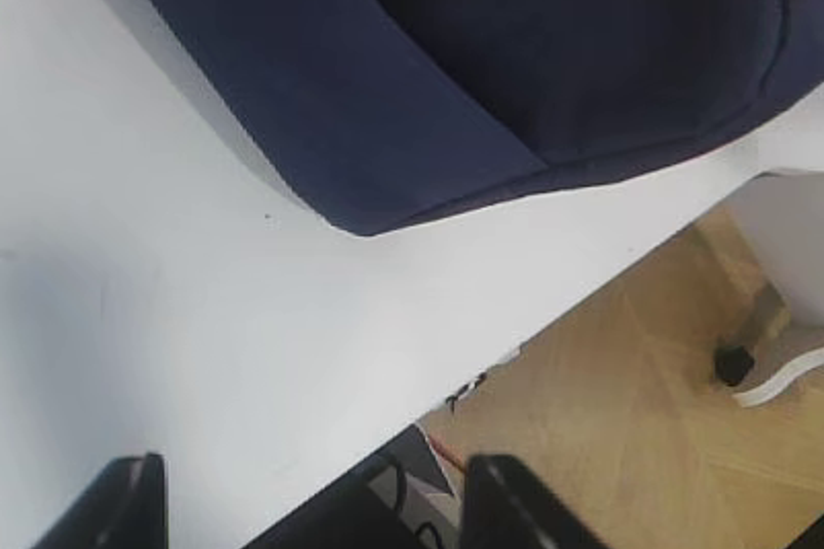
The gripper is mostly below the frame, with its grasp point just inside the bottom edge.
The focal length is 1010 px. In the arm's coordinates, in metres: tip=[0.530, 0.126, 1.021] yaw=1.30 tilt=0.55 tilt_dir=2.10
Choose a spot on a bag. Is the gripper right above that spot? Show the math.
Bag: pixel (459, 7)
Spot straight below the gripper: (32, 369)
Error right in the image ≈ 0.068 m
Error up in the image ≈ 0.091 m
Image right, in the arm's axes = (cos(yaw), sin(yaw)) = (cos(1.30), sin(1.30)) = (0.267, 0.964)
Image up, in the arm's axes = (-sin(yaw), cos(yaw)) = (-0.964, 0.267)
Move = error right × image right + error up × image up = 0.068 × (0.267, 0.964) + 0.091 × (-0.964, 0.267) = (-0.070, 0.090) m
Target = tip + move = (0.530, 0.126) + (-0.070, 0.090) = (0.460, 0.216) m
Length of the move = √((-0.070)² + 0.090²) = 0.114 m
Lined up (within 0.02 m)? 0.114 ≥ 0.02, so no
